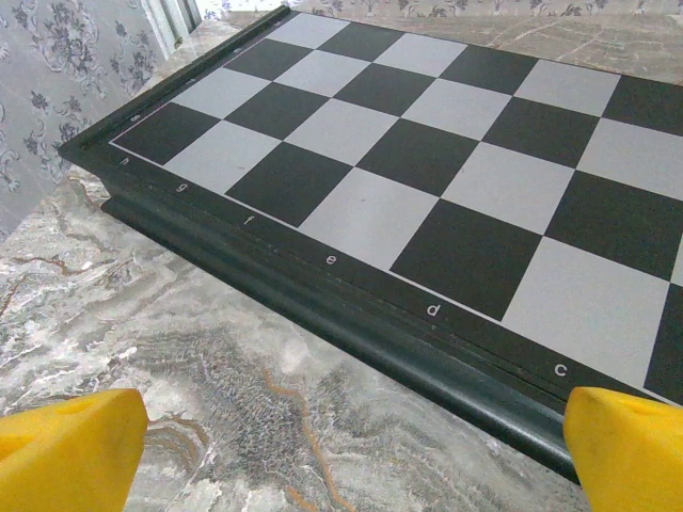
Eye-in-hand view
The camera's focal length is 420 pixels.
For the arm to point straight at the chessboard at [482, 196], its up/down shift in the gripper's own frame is 2.3 cm up.
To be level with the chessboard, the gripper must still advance 8.7 cm.
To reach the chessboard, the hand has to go right.
